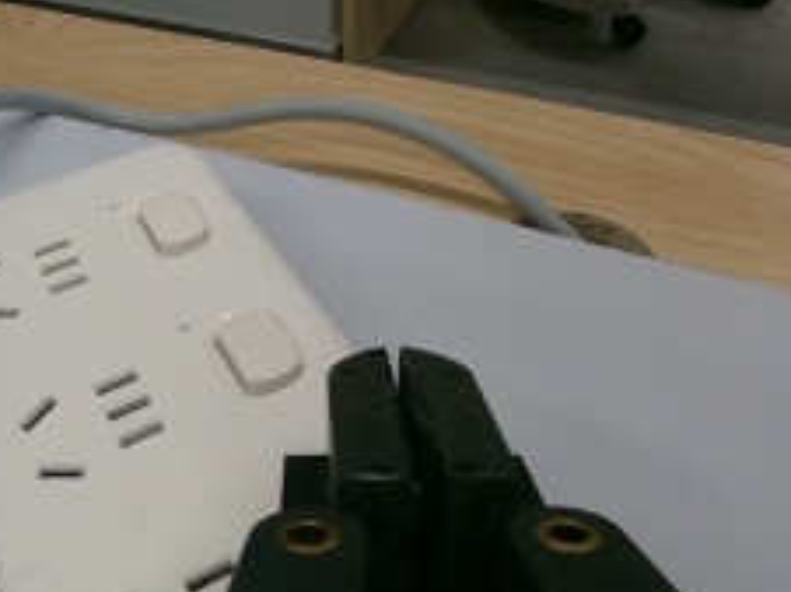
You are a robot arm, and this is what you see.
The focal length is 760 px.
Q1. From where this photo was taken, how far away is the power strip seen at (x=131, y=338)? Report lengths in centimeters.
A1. The power strip seen at (x=131, y=338) sits about 14.2 cm away.

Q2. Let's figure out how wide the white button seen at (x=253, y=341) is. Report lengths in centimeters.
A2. 1.2 cm or so.

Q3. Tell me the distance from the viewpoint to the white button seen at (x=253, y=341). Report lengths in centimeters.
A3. 13.8 cm or so.

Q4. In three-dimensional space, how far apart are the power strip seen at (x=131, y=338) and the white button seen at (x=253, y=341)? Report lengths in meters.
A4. 0.024 m

